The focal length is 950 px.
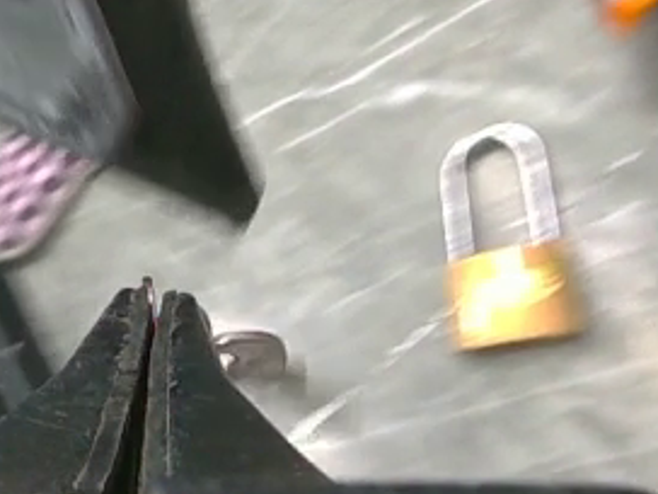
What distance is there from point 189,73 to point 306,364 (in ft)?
0.96

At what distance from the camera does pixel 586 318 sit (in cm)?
45.8

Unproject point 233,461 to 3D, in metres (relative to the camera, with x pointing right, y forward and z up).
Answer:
(-0.009, 0.084, -0.019)

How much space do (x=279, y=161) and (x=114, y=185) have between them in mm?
116

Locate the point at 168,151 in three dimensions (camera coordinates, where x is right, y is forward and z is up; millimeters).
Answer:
(-39, 228, 23)

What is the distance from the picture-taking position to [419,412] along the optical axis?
473mm

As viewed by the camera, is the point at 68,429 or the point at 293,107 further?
the point at 293,107

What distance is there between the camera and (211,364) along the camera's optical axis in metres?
0.11

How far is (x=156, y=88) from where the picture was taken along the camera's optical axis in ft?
0.76

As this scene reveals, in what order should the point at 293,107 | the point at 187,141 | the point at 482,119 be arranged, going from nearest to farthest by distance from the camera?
the point at 187,141 → the point at 482,119 → the point at 293,107

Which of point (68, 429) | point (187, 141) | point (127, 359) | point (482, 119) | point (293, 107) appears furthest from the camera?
point (293, 107)

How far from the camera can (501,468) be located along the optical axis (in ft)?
1.48

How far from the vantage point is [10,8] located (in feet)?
0.53

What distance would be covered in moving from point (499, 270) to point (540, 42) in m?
0.13

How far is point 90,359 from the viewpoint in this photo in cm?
10.9

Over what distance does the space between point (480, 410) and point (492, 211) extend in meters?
0.10

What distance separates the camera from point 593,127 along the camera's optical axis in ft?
1.60

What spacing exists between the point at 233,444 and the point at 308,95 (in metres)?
0.49

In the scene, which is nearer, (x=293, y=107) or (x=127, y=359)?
(x=127, y=359)

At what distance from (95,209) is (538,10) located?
0.951ft

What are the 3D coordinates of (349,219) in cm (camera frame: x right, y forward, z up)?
(1.0, 52.3, 1.5)

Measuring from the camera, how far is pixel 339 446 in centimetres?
48.2

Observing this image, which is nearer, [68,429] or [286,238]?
[68,429]
